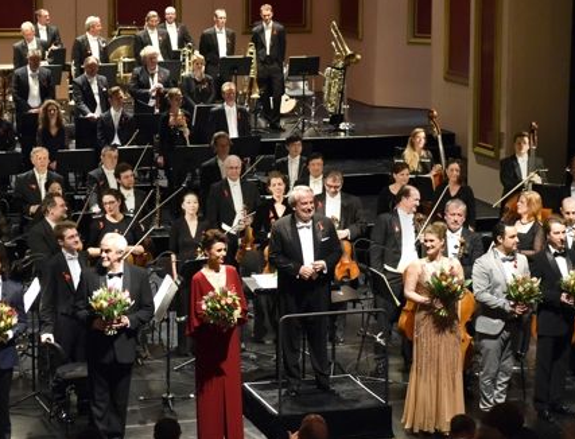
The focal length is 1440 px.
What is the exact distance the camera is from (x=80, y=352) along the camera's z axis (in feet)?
35.2

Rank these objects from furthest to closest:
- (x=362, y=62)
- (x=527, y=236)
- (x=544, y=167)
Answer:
(x=362, y=62), (x=544, y=167), (x=527, y=236)

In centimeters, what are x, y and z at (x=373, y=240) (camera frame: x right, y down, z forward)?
(74, 18, 1236)

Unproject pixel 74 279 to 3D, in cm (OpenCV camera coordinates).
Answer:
(-157, 44, 1058)

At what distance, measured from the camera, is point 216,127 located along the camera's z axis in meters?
15.6

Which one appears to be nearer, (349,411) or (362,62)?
(349,411)

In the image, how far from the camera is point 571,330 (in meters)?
11.1

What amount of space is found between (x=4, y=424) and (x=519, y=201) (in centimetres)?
460

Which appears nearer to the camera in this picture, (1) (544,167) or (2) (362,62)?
(1) (544,167)

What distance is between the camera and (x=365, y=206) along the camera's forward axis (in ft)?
53.2

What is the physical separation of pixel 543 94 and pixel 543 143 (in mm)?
547

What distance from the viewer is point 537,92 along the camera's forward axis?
1622 centimetres

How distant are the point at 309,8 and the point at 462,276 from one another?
11.8 m

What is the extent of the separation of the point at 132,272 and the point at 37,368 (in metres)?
2.18

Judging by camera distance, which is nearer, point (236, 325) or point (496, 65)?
point (236, 325)

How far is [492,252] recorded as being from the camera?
10.8m

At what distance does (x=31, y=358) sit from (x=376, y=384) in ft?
9.44

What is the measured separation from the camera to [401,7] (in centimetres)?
2024

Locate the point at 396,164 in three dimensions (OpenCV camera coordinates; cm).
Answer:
(102, -51, 1346)

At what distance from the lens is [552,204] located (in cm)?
1351

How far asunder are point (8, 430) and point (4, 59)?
11293mm

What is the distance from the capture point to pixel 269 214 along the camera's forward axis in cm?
1284

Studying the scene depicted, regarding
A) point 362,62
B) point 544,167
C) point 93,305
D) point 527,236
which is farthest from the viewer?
point 362,62
